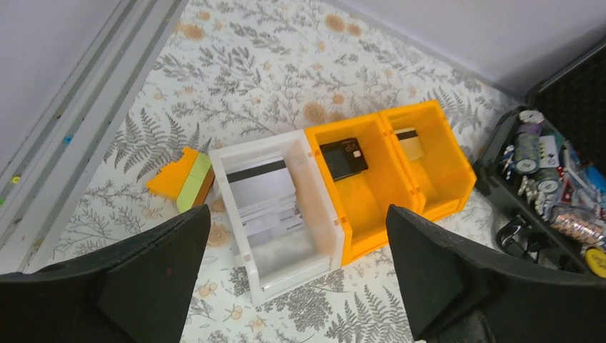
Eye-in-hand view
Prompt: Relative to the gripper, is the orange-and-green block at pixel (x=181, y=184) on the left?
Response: yes

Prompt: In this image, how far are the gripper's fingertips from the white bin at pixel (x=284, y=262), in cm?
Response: The distance separating the white bin at pixel (x=284, y=262) from the fingertips is 27.8 cm.

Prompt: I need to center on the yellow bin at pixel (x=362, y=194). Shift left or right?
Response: To center on the yellow bin at pixel (x=362, y=194), the arm must translate right.

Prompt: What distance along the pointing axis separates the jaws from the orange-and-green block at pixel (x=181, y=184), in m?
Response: Along the tool axis, the orange-and-green block at pixel (x=181, y=184) sits beyond the tool tip by 0.145 m.

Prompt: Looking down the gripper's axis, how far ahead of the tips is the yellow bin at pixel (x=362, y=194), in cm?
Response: Depth-wise, along the approach, the yellow bin at pixel (x=362, y=194) lies in front of the fingers by 19.9 cm.

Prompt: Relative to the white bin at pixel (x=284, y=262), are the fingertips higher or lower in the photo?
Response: The fingertips are higher in the photo.

